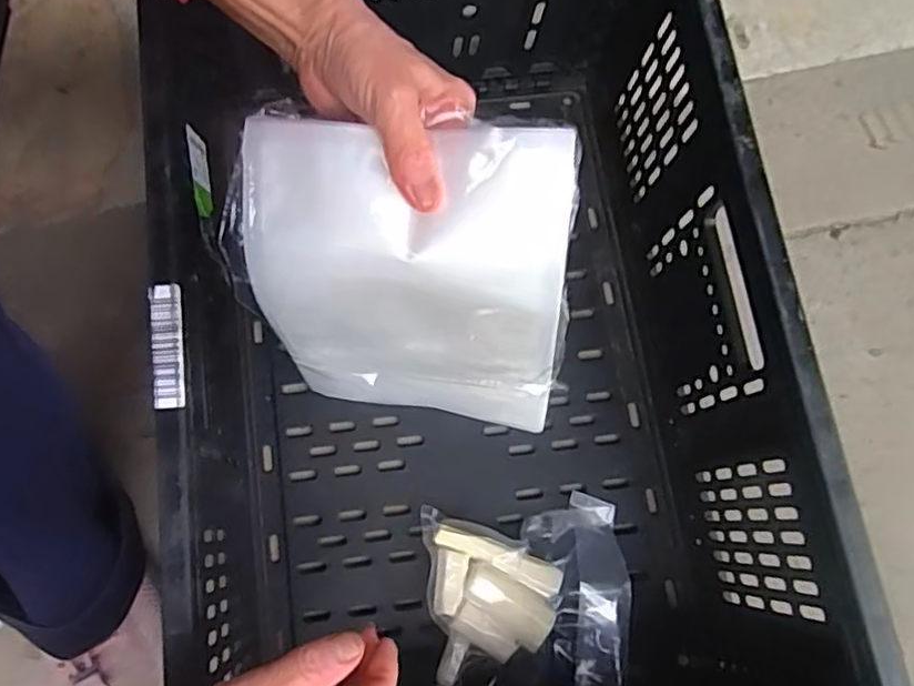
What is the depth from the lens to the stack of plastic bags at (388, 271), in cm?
41.2
